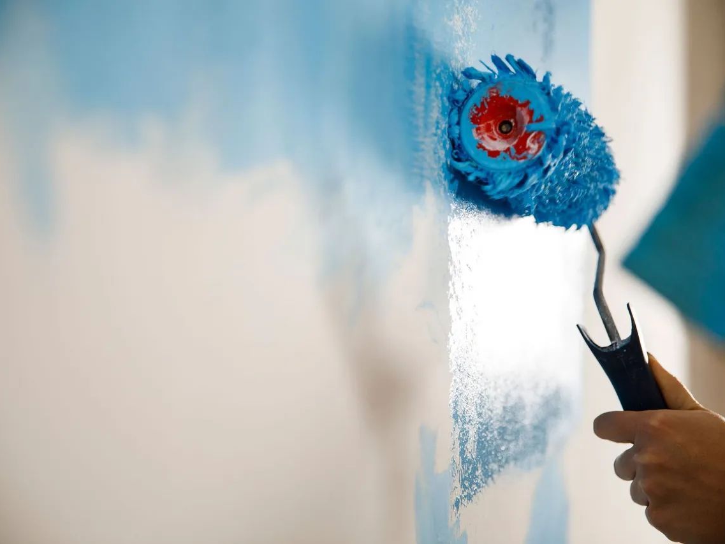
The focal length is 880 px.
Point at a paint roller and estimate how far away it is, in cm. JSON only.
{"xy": [542, 182], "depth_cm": 59.6}
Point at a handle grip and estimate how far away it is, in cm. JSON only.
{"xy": [629, 371], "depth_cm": 57.3}
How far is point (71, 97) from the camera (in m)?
0.426
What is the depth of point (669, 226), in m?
0.366
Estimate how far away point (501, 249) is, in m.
0.655
